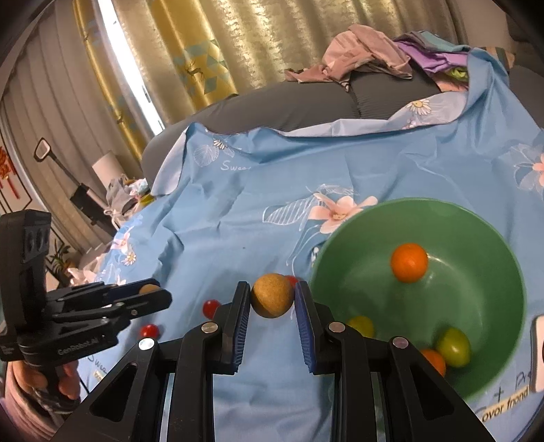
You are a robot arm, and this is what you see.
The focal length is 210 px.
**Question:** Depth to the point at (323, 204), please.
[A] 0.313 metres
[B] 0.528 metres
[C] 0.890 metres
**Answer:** A

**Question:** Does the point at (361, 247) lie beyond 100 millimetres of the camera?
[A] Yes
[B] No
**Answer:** A

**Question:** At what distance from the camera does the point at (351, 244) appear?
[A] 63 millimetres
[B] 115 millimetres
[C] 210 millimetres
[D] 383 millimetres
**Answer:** C

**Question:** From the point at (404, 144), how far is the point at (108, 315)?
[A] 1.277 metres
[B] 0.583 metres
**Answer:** B

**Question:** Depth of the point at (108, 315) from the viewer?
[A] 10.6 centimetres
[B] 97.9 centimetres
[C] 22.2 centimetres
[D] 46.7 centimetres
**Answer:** A

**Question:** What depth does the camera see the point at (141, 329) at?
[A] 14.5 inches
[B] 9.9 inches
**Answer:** B

